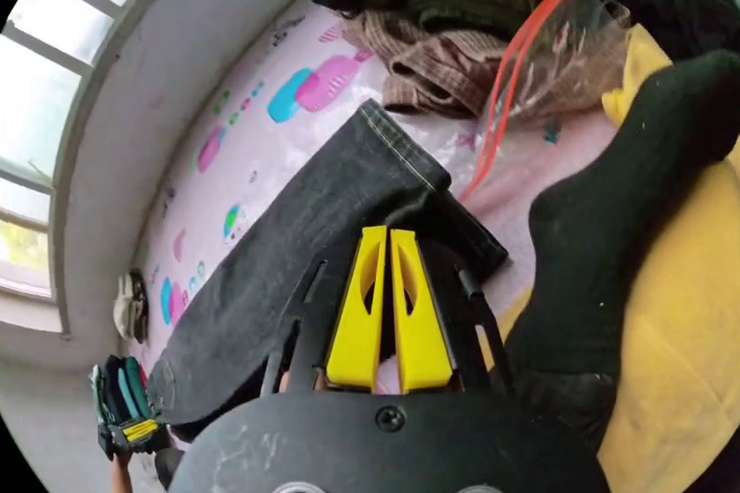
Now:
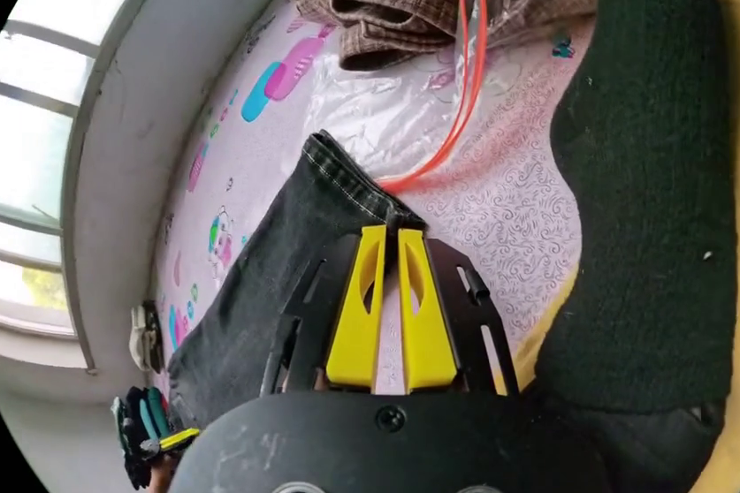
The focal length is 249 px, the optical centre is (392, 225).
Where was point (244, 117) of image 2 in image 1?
[271, 116]
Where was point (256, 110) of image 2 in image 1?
[286, 113]
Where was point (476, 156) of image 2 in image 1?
[475, 205]
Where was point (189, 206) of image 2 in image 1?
[199, 186]
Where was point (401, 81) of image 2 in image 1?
[427, 133]
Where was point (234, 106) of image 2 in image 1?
[258, 100]
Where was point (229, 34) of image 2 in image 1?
[254, 22]
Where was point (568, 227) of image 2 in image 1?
[527, 262]
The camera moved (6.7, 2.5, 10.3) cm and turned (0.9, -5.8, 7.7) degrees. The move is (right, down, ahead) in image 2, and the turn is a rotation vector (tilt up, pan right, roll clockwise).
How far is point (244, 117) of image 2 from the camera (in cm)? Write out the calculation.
Match in image 1: (271, 116)
Lens distortion: too large to triangulate
Estimated depth ≈ 52.7 cm
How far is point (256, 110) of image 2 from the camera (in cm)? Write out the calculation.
Match in image 1: (286, 113)
Lens distortion: too large to triangulate
Estimated depth ≈ 49.5 cm
